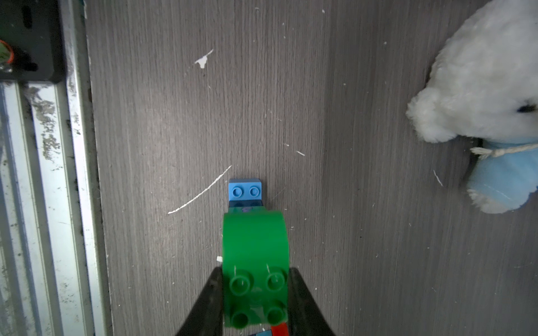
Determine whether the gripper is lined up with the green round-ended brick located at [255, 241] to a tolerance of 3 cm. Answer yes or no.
Yes
